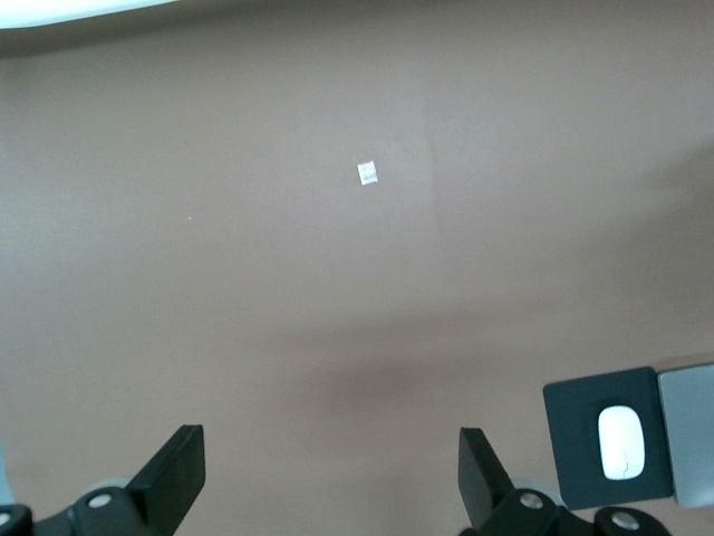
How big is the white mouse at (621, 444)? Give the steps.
Actual size ≈ 11.4 cm
Edges: (617, 405), (626, 479)
Apparent size = √((626 - 617)² + (479 - 405)²) = 75 px
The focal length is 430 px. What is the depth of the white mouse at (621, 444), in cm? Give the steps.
Depth = focal length × actual size / apparent size = 430 × 11.4 / 75 = 65.4 cm
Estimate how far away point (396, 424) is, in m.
0.671
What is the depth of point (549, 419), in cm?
64.8
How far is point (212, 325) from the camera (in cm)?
67.7
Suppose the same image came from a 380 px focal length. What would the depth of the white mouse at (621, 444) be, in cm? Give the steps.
Depth = focal length × actual size / apparent size = 380 × 11.4 / 75 = 57.8 cm
